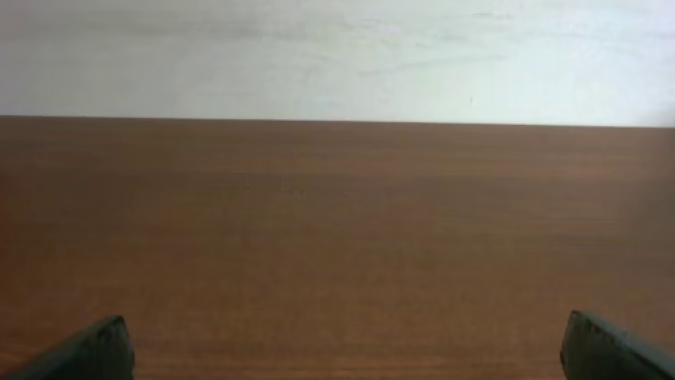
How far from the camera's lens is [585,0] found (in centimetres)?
52.7

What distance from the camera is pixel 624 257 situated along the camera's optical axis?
378mm

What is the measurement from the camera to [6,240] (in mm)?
413

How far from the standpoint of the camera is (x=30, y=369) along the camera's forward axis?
0.234 feet

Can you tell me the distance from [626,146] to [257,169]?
467mm

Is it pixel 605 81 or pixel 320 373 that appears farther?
pixel 605 81

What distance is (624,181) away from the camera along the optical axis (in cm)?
48.4

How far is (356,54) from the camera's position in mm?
583

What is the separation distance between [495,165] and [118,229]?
40.9cm

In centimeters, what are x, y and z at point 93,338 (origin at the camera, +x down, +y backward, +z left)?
(2.7, -8.4, 4.5)

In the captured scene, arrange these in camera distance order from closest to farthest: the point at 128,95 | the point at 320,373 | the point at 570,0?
the point at 320,373
the point at 570,0
the point at 128,95

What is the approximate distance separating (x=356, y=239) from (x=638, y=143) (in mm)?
422

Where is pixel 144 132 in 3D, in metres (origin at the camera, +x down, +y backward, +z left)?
(-0.079, -0.612, 0.262)

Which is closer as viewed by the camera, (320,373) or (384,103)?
(320,373)

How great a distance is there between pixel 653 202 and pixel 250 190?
1.387ft

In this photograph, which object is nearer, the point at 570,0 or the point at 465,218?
the point at 465,218

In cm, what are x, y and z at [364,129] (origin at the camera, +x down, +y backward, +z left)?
(-8.3, -60.7, -3.7)

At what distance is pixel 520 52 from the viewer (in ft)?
1.86

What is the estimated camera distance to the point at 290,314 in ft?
1.09

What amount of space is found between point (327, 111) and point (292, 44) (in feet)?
0.34

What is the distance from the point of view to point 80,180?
0.50 meters

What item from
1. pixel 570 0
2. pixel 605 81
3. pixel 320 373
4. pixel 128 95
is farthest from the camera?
pixel 128 95

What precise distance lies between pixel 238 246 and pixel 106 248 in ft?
0.38
